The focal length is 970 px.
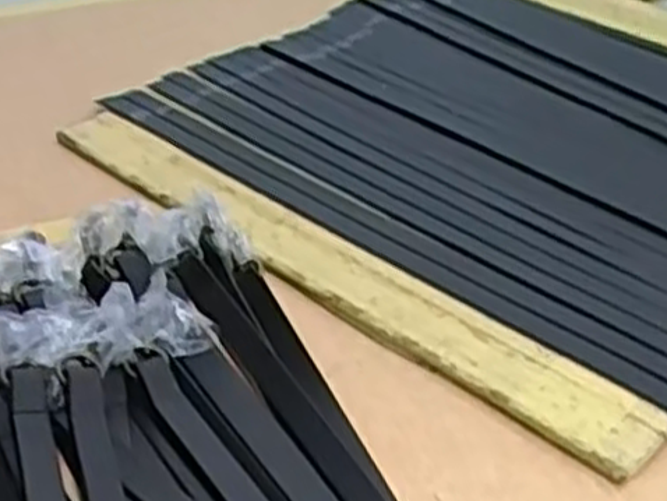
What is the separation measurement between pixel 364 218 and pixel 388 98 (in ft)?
0.500

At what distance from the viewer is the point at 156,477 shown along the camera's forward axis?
16.62 inches

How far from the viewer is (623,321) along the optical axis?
517 millimetres

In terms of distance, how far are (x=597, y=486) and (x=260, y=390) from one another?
0.165 m

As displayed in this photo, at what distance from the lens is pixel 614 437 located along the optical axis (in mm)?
453

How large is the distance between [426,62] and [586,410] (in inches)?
14.86

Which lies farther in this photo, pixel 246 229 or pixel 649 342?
pixel 246 229

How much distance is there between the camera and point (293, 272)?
0.549 m

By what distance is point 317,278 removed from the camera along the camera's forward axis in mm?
548

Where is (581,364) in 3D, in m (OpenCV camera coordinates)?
(0.127, 0.059, 0.494)

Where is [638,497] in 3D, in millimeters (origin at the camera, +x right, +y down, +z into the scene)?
(138, 112, 432)

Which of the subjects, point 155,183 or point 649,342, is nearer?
point 649,342

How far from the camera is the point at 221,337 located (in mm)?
487

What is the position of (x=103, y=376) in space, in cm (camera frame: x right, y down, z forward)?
(-10.7, 5.9, 45.7)

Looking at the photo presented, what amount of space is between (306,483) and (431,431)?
7.6 centimetres

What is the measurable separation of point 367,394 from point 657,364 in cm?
14.8

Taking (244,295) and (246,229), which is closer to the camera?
(244,295)

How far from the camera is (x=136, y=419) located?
45.1 cm

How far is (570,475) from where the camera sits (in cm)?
44.5

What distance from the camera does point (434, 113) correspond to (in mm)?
697

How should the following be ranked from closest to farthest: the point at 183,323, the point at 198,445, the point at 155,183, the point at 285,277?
the point at 198,445 < the point at 183,323 < the point at 285,277 < the point at 155,183

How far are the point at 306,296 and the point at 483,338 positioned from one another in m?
0.101

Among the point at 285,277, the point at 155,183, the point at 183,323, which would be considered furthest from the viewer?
the point at 155,183
